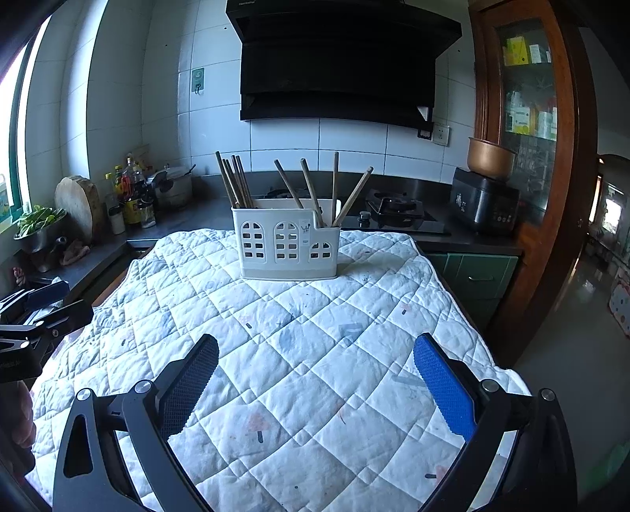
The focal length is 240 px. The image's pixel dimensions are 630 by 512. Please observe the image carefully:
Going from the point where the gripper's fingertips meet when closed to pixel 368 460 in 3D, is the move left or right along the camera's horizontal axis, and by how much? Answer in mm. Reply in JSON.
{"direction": "right", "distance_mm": 55}

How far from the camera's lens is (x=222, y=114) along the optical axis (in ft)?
3.10

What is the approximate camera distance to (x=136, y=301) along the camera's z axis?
0.39m

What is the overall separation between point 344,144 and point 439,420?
44.56 inches

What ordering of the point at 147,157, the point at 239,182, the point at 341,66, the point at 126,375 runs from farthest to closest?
the point at 147,157 > the point at 341,66 > the point at 239,182 > the point at 126,375

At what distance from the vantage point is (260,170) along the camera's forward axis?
1105 millimetres

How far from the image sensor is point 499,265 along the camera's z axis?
2.480 ft

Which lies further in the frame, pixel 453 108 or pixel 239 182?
pixel 453 108

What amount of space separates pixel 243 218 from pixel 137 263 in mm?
326

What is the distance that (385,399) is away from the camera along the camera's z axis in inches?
9.85

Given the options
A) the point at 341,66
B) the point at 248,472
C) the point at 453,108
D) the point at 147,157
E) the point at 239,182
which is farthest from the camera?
the point at 147,157

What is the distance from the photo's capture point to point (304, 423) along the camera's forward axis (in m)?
0.23

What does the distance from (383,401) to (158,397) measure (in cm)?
25.7

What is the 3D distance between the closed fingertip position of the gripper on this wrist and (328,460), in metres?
0.17

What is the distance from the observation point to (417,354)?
10.5 cm

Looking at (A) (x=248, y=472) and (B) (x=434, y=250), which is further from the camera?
(B) (x=434, y=250)

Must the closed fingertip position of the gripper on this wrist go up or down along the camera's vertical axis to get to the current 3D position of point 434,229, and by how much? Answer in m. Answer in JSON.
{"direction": "up", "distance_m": 0.177}

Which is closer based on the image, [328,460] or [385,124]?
[328,460]

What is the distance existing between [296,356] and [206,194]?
42.71 inches

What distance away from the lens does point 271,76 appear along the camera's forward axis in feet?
2.60

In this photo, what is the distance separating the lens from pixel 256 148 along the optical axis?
1.05m

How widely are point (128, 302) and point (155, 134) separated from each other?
1.09 m

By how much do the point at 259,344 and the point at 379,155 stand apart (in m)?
1.07

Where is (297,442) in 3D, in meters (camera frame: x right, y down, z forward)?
(-0.017, 0.181, 0.205)

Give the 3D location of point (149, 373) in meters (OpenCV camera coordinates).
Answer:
(-0.227, 0.145, 0.254)

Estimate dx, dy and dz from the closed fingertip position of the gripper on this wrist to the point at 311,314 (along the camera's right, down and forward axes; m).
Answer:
(-0.005, 0.038, 0.257)

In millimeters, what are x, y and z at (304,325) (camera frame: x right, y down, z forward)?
(-14, 87, 365)
